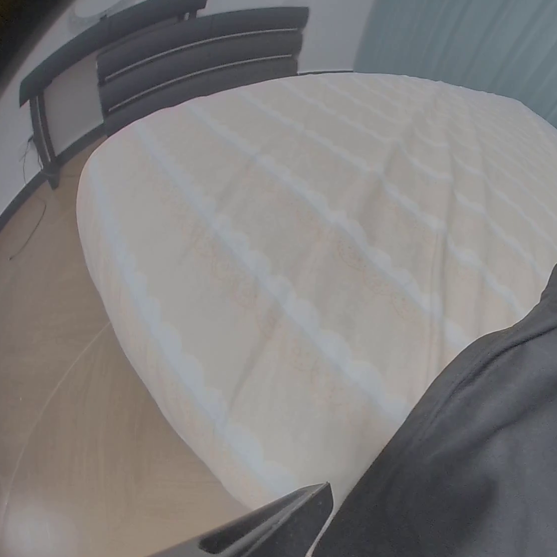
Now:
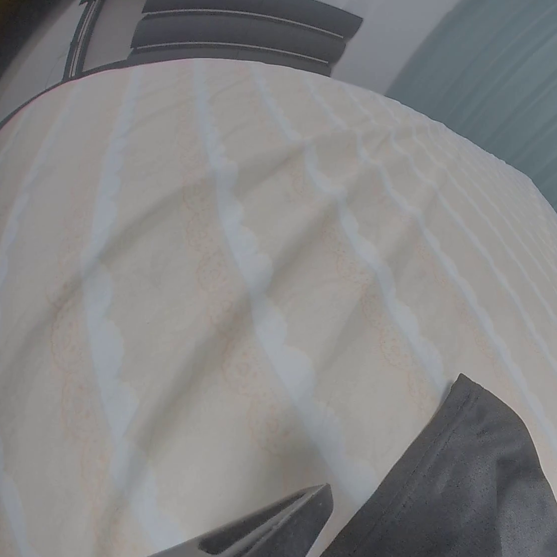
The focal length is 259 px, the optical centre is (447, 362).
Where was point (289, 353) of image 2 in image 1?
[473, 204]
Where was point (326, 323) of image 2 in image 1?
[478, 195]
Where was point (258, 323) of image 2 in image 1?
[458, 195]
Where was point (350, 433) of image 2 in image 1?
[504, 228]
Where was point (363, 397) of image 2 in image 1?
[502, 219]
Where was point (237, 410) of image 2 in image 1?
[468, 218]
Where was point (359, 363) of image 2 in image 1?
[495, 208]
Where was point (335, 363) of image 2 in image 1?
[488, 208]
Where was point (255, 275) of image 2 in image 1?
[445, 180]
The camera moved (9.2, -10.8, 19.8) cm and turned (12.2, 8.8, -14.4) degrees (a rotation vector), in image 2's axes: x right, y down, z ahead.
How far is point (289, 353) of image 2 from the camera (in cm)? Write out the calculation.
Same point in image 1: (473, 204)
Lens distortion: too large to triangulate
Depth ≈ 10.4 cm
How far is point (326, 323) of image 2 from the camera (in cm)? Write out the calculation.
Same point in image 1: (478, 195)
Lens distortion: too large to triangulate
Depth ≈ 12.1 cm
